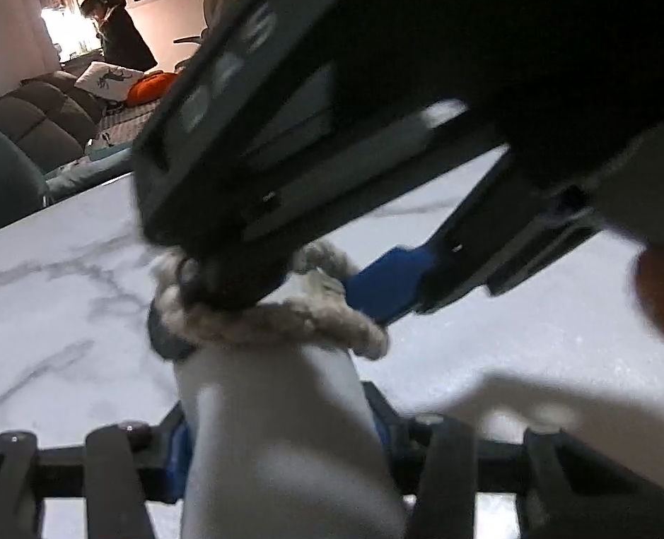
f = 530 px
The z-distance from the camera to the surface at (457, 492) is 75 millimeters.
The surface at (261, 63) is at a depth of 60 millimeters.
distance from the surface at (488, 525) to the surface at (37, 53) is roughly 3880 millimeters
